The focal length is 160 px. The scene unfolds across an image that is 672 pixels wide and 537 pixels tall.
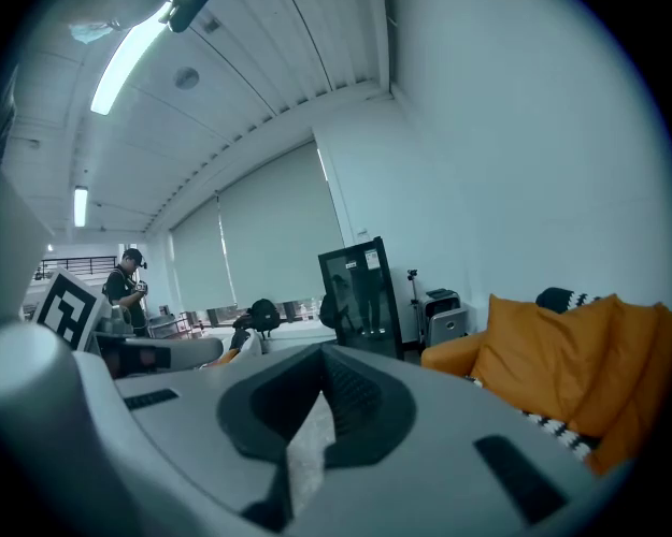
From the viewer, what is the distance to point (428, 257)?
4.360 ft

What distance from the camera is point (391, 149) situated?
1.329m

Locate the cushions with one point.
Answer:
(559, 338)

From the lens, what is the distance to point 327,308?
1647 millimetres

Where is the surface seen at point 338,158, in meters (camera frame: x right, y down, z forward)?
(0.031, -1.129, 1.470)

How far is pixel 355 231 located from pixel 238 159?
6.098ft

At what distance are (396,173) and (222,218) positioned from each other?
2369mm

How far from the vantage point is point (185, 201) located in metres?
1.952

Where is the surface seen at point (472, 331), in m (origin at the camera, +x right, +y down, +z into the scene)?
(1.167, 0.536, 1.112)

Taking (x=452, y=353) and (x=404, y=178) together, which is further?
(x=404, y=178)

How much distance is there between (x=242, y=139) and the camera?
5.093 ft

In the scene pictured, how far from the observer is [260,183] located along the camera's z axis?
6.044 ft

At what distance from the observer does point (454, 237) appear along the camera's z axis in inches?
48.92

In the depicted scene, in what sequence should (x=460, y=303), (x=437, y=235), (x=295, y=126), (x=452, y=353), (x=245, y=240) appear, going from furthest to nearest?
1. (x=245, y=240)
2. (x=295, y=126)
3. (x=437, y=235)
4. (x=460, y=303)
5. (x=452, y=353)

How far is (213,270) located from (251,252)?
833 millimetres

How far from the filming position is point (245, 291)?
2.031 meters

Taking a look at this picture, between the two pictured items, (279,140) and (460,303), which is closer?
(460,303)

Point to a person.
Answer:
[125, 280]

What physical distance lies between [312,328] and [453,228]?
1683mm
